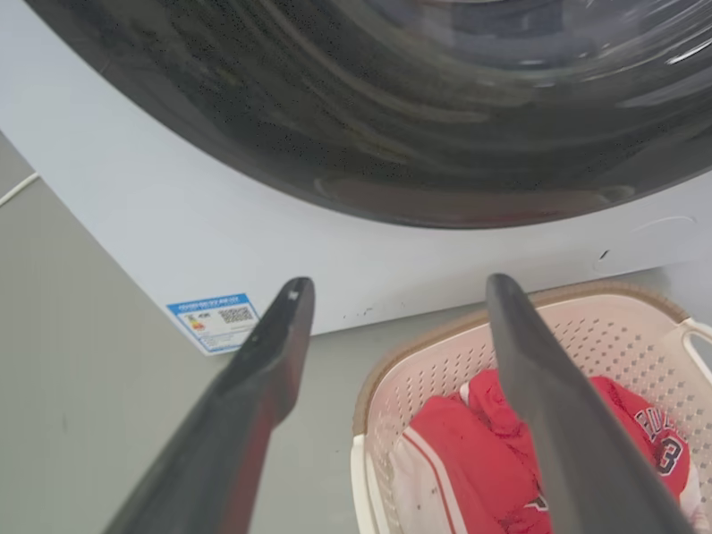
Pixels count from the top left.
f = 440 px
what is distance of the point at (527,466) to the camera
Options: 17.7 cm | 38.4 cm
38.4 cm
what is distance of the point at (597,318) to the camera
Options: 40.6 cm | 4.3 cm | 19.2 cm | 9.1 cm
40.6 cm
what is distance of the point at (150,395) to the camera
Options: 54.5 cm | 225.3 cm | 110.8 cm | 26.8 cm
54.5 cm
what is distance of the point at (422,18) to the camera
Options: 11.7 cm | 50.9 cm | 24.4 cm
24.4 cm
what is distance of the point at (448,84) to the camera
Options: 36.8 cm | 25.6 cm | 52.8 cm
25.6 cm
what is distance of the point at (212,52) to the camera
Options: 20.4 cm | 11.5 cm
20.4 cm
